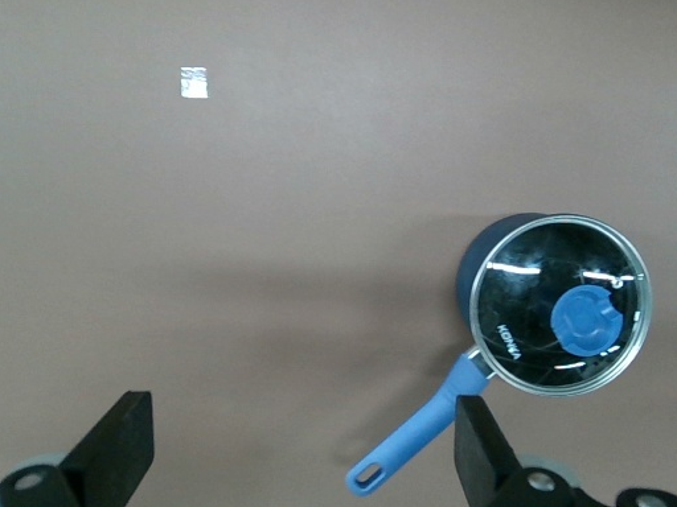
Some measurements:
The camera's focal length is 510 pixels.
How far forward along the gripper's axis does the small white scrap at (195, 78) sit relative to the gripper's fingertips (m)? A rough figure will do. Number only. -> 0.38
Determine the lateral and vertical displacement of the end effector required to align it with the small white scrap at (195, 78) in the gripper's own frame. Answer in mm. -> 139 left, 166 up
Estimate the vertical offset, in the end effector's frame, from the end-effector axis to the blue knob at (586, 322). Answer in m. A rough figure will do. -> 0.06 down
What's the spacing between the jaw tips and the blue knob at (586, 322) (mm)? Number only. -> 347
